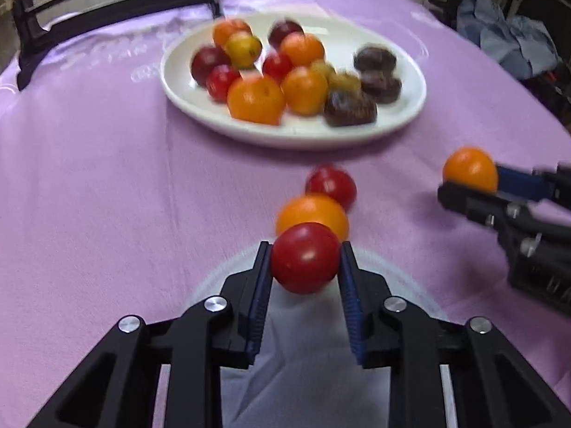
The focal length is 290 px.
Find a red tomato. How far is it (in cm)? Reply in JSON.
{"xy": [304, 261], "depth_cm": 10.4}
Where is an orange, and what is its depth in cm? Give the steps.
Location: (314, 207)
Endpoints: (279, 212), (347, 219)
Size in pixels = √((347 - 279)² + (219 - 212)²) = 68 px
Physical size ≈ 3.6 cm
Distance from the camera = focal length · physical size / size in pixels = 290 · 3.6 / 68 = 15.4 cm
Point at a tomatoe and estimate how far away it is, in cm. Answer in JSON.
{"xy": [221, 76], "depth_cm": 21.5}
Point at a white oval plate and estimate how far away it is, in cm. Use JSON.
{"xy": [340, 36], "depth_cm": 32.7}
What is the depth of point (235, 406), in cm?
10.4
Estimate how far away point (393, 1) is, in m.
0.494
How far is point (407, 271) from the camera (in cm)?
16.0
